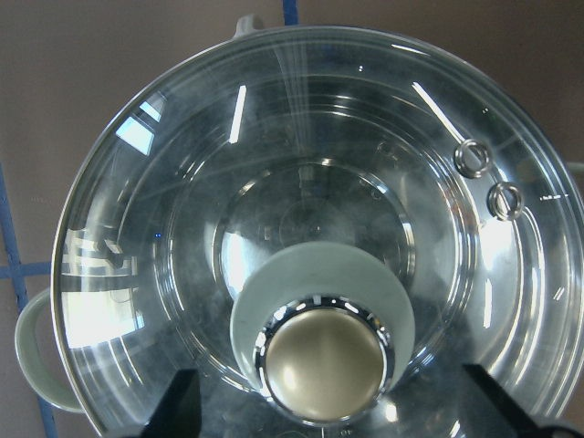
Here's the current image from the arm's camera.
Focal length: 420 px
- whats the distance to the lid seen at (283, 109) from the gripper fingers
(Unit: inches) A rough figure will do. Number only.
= 5
